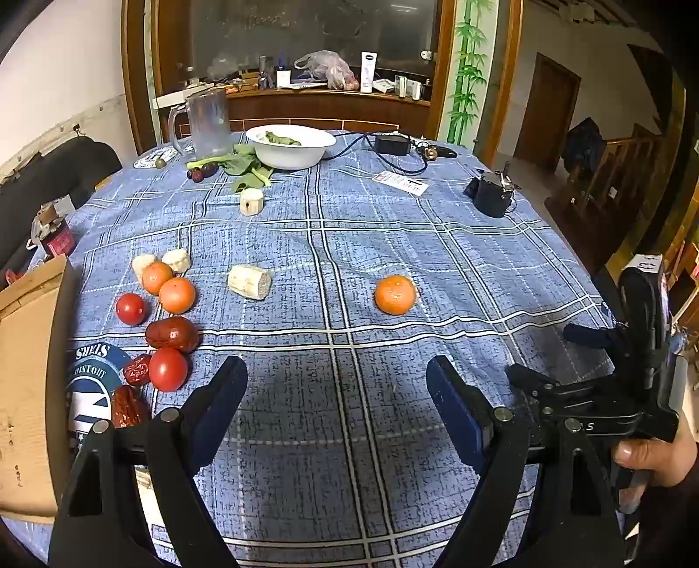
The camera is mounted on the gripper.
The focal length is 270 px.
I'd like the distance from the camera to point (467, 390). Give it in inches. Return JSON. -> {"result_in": 3.3}
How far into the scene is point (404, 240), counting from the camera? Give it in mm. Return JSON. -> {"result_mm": 297}
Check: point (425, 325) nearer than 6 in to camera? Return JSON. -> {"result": false}
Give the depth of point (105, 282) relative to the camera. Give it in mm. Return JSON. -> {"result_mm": 228}
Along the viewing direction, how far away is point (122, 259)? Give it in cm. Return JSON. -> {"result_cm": 25.3}
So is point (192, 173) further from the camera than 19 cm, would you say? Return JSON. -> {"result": true}
